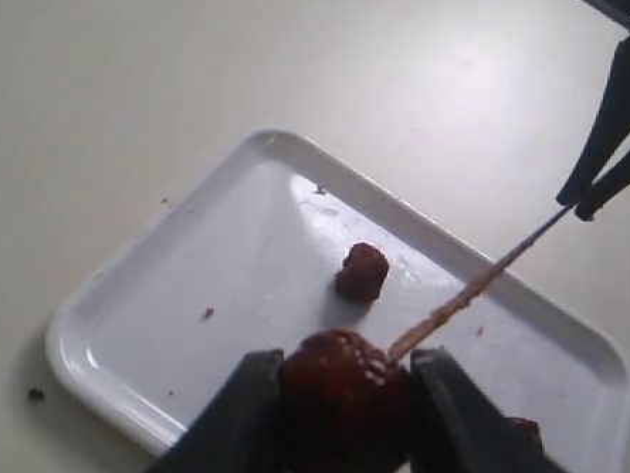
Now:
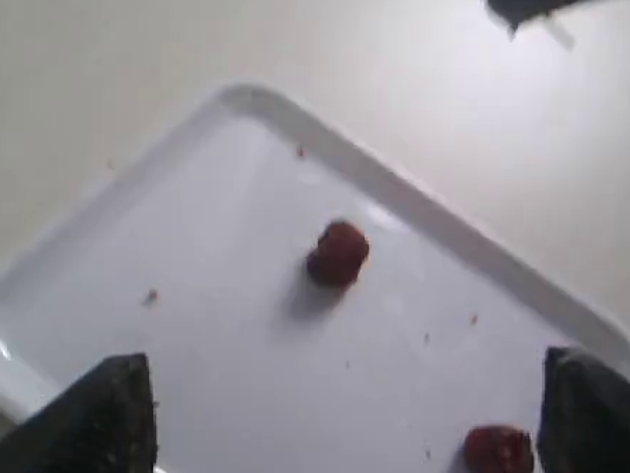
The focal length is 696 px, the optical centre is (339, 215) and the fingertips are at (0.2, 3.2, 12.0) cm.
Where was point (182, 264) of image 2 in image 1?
[231, 286]
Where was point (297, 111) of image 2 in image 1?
[316, 152]
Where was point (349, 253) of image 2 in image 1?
[372, 273]
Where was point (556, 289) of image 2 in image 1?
[548, 305]
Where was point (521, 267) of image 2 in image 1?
[520, 286]
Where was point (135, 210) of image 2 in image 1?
[188, 241]
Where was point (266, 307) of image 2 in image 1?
[304, 321]
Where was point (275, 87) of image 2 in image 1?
[297, 132]
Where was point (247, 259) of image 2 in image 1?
[285, 280]
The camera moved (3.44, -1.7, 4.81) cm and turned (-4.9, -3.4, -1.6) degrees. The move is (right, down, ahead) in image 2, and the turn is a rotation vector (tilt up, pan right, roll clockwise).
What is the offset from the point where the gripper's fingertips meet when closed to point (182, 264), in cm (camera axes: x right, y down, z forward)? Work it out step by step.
In image 1: (231, 286)
Lens distortion: small
Without the rotation = (231, 286) rotated by (4.9, 3.4, 1.6) degrees = (272, 223)
Shift in x = 272 - 182 = 90 px
Pixels from centre = 272 - 339 = -67 px
Depth = (focal length * move right - pixels from centre * move ahead) / shift = (696 * 3.44 - (-67) * 4.81) / 90 = (2394.24 - (-322.27)) / 90 = 2716.51 / 90 = 30.2 cm
Right of the camera = (x - centre x) * depth / focal length = (182 - 339) * 30.2 / 696 = -6.8 cm
Down from the camera = (y - centre y) * depth / focal length = (264 - 215) * 30.2 / 696 = 2.1 cm
From the fingertips = (right, down, depth) - fingertips = (-6.8, 2.1, 30.2) - (0.2, 3.2, 12.0) = (-7.0, -1.1, 18.2) cm
If I closed now, would that point be between the fingertips? no
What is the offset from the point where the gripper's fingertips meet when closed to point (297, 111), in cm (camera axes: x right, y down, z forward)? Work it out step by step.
In image 1: (316, 152)
Lens distortion: small
Without the rotation = (316, 152) rotated by (4.9, 3.4, 1.6) degrees = (360, 91)
Shift in x = 360 - 297 = 63 px
Pixels from centre = 360 - 339 = 21 px
Depth = (focal length * move right - pixels from centre * move ahead) / shift = (696 * 3.44 - 21 * 4.81) / 63 = (2394.24 - 101.01) / 63 = 2293.23 / 63 = 36.4 cm
Right of the camera = (x - centre x) * depth / focal length = (297 - 339) * 36.4 / 696 = -2.2 cm
Down from the camera = (y - centre y) * depth / focal length = (111 - 215) * 36.4 / 696 = -5.4 cm
From the fingertips = (right, down, depth) - fingertips = (-2.2, -5.4, 36.4) - (0.2, 3.2, 12.0) = (-2.4, -8.6, 24.4) cm
If I closed now, would that point be between the fingertips? no
